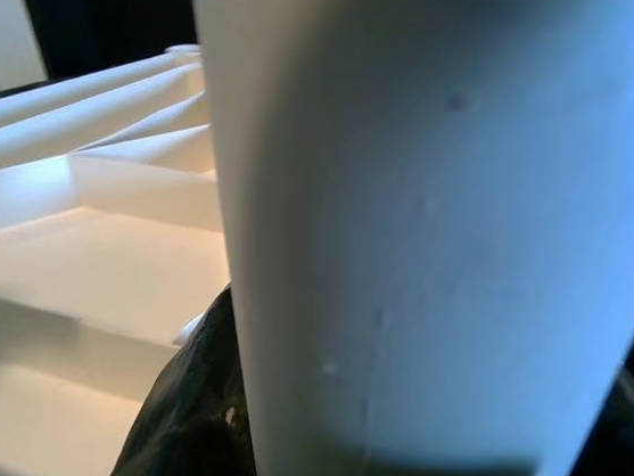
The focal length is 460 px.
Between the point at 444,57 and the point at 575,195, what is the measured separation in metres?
0.019

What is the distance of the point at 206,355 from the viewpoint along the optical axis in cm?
6.3

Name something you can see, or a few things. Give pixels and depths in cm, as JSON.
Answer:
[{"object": "leg", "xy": [426, 194], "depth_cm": 4.5}]

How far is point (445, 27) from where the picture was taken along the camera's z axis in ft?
0.130

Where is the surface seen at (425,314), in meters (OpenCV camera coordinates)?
(0.012, 0.009, 0.050)

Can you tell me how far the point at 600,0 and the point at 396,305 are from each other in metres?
0.035

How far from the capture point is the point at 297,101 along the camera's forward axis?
0.148 ft

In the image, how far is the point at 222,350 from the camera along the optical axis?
2.50 inches

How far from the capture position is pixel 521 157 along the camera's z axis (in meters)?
0.043

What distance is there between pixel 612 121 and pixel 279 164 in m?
0.033

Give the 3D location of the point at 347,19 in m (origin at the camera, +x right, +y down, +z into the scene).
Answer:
(0.003, -0.020, 0.041)

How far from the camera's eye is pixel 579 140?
43 millimetres

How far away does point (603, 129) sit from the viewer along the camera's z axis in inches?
1.67

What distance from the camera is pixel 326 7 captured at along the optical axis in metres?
0.041
